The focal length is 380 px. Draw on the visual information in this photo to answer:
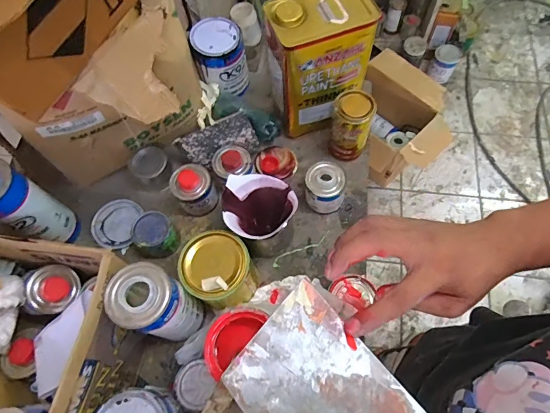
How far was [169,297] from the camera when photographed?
1.649 ft

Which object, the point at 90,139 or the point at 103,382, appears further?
the point at 90,139

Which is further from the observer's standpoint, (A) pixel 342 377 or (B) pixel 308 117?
(B) pixel 308 117

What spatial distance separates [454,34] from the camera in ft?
5.79

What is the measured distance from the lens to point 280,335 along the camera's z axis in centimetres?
29.0

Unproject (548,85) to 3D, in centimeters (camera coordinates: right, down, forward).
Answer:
(130.9, -58.0, 179.8)

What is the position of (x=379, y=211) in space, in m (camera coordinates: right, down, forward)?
(0.401, 0.018, 1.446)

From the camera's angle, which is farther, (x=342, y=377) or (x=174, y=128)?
(x=174, y=128)

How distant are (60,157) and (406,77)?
47.93 inches

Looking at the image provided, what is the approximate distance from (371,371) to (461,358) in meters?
0.15

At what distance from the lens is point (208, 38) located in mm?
749

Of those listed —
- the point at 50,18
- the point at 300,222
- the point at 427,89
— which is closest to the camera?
the point at 50,18

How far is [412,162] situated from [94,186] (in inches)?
39.44

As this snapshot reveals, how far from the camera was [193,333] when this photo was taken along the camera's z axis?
61.6cm

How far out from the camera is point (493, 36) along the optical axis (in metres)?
1.94

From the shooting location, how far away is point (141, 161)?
762 mm

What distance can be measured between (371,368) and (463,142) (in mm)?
1619

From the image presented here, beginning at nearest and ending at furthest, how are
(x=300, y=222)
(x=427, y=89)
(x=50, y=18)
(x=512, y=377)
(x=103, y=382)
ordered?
(x=512, y=377)
(x=50, y=18)
(x=103, y=382)
(x=300, y=222)
(x=427, y=89)

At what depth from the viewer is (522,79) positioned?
182.0 cm

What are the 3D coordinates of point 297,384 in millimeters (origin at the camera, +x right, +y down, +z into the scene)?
(16, 129, 274)

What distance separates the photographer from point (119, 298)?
0.49m

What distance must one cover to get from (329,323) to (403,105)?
1348 mm

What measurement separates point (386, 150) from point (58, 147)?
99.1cm
